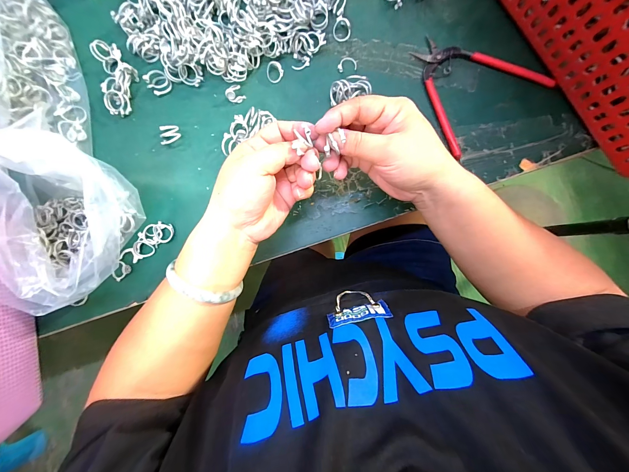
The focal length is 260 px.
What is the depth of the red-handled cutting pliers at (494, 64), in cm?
31.8
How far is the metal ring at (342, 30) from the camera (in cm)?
32.1
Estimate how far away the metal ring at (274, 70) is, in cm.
31.8
